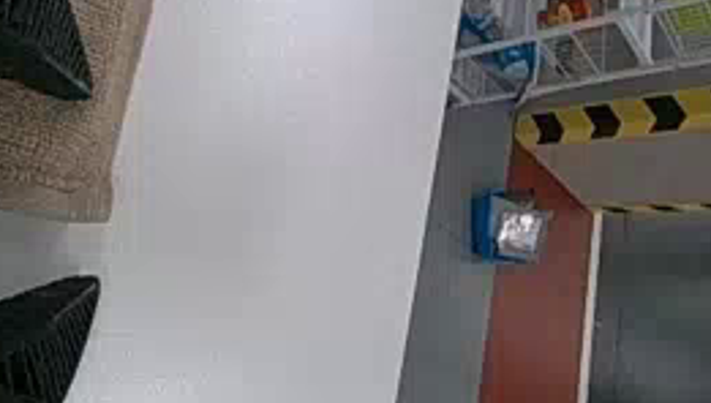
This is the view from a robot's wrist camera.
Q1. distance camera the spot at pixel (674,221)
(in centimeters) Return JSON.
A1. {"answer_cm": 396.5}

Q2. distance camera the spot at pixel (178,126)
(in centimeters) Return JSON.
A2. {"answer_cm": 22.1}

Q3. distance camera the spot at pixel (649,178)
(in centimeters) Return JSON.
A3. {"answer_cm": 238.1}

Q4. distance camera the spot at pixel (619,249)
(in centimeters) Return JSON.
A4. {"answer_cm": 313.3}

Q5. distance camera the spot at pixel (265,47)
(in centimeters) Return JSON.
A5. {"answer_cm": 25.6}

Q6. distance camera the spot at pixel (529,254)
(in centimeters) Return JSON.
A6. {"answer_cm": 202.7}

